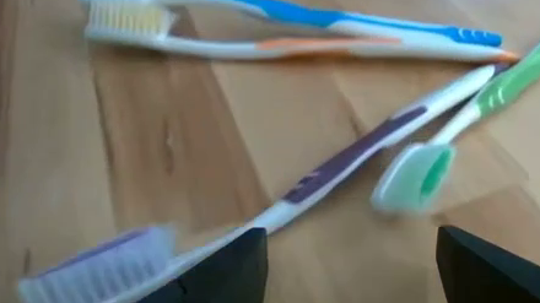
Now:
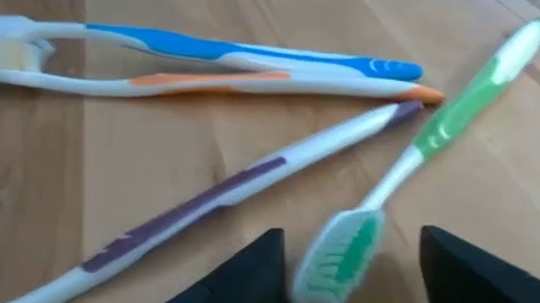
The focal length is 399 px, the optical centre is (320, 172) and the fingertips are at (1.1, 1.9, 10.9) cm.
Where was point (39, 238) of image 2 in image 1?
[219, 178]
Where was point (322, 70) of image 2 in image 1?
[419, 37]
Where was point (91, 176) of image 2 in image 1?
[245, 126]
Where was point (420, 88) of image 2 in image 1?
[506, 54]
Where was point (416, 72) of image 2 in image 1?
[498, 40]
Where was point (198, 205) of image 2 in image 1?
[366, 147]
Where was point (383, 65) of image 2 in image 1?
[470, 34]
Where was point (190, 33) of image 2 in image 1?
[299, 3]
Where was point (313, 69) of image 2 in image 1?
[412, 36]
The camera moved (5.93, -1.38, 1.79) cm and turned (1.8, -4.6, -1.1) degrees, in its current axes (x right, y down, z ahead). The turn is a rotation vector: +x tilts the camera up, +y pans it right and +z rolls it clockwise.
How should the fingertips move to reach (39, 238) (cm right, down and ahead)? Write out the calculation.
Match in image 1: (219, 178)
Lens distortion: small
Without the rotation = (219, 178) rotated by (-1.8, 4.6, 1.1) degrees = (252, 189)
Shift in x = 252 − 39 = 213 px
Pixels from centre = 252 − 320 = -68 px
Depth = (focal length × move right − pixels from centre × move ahead) / shift = (399 × 5.93 − (-68) × 1.79) / 213 = (2366.07 − (-121.72)) / 213 = 2487.79 / 213 = 11.7 cm
Right of the camera ≈ -8.4 cm
Down from the camera ≈ 2.0 cm
From the fingertips = (right, down, depth) − fingertips = (-8.4, 2.0, 11.7) − (1.1, 1.9, 10.9) = (-9.5, 0.1, 0.8) cm
Between the fingers? no
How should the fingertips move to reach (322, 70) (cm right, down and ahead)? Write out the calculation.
Match in image 1: (419, 37)
Lens distortion: small
Without the rotation = (419, 37) rotated by (-1.8, 4.6, 1.1) degrees = (455, 50)
Shift in x = 455 − 322 = 133 px
Pixels from centre = 455 − 320 = 135 px
Depth = (focal length × move right − pixels from centre × move ahead) / shift = (399 × 5.93 − 135 × 1.79) / 133 = (2366.07 − 241.65) / 133 = 2124.42 / 133 = 16.0 cm
Right of the camera = (x − centre x) × depth / focal length = (322 − 320) × 16.0 / 399 = 0.1 cm
Down from the camera = (y − centre y) × depth / focal length = (70 − 172) × 16.0 / 399 = -4.1 cm
From the fingertips = (right, down, depth) − fingertips = (0.1, -4.1, 16.0) − (1.1, 1.9, 10.9) = (-1.0, -6.0, 5.1) cm
Between the fingers? no
